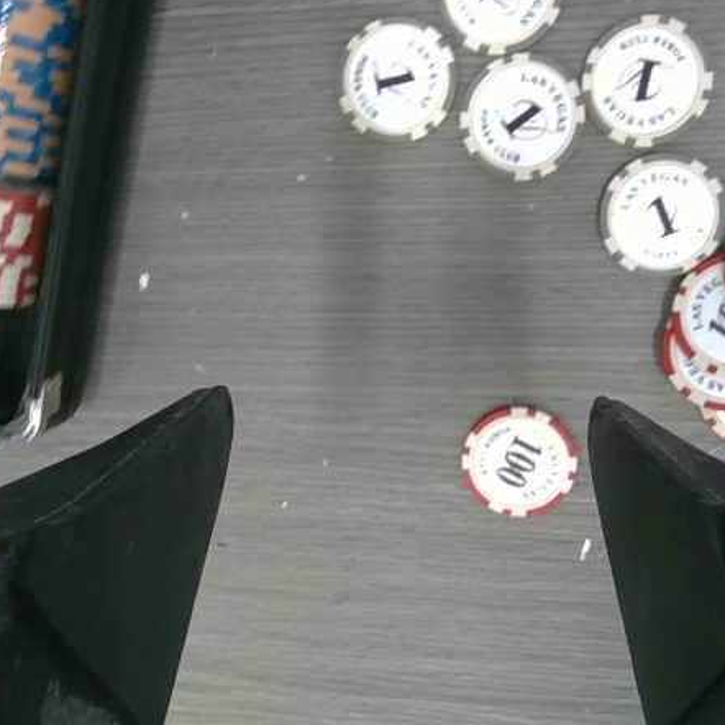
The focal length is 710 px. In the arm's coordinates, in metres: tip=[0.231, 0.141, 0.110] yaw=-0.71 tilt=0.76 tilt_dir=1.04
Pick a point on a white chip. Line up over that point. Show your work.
White chip: at (648, 81)
Spot straight below the gripper: (457, 344)
Error right in the image ≈ 0.060 m
Error up in the image ≈ 0.087 m
Image right, in the arm's axes = (cos(yaw), sin(yaw)) = (cos(-0.71), sin(-0.71)) = (0.758, -0.652)
Image up, in the arm's axes = (-sin(yaw), cos(yaw)) = (0.652, 0.758)
Move = error right * image right + error up * image up = 0.060 * (0.758, -0.652) + 0.087 * (0.652, 0.758) = (0.102, 0.027) m
Target = tip + move = (0.231, 0.141) + (0.102, 0.027) = (0.333, 0.168) m
Length of the move = sqrt(0.102^2 + 0.027^2) = 0.106 m
Lined up already (within 0.02 m)? 0.106 >= 0.02, so no
